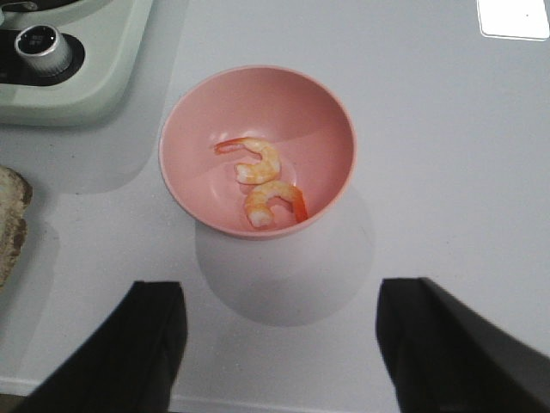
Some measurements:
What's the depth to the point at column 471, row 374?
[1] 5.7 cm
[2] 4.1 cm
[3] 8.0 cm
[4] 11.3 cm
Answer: 3
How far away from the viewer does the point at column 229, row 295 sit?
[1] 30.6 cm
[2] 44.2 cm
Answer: 1
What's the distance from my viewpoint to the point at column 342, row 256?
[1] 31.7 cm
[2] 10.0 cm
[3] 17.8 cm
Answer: 1
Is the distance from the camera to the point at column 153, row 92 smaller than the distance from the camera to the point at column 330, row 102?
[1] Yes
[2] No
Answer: 2
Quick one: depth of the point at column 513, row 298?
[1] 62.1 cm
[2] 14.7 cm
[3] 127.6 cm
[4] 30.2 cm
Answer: 4
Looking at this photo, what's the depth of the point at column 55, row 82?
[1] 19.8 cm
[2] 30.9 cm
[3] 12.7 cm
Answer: 2
